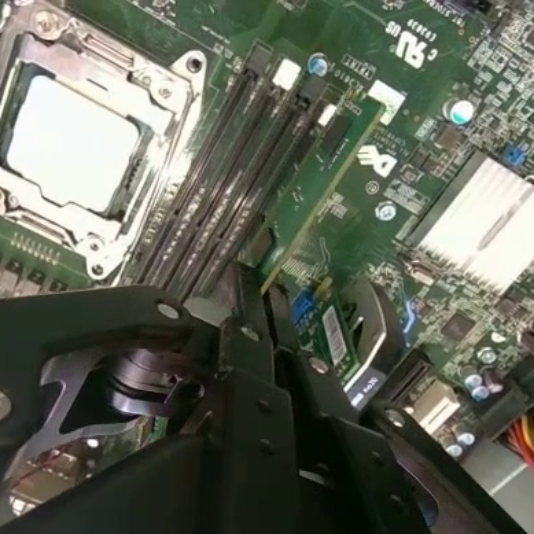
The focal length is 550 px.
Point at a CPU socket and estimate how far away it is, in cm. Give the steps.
Pixel: (84, 124)
Opposite edges: (45, 236), (108, 36)
Apparent size = √((108 − 45)² + (236 − 36)²) = 210 px
Actual size ≈ 8.2 cm
Distance = focal length × actual size ÷ apparent size = 550 × 8.2 ÷ 210 = 21.5 cm
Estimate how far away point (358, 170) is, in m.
0.21
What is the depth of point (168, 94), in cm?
19.7
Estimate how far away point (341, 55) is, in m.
0.19
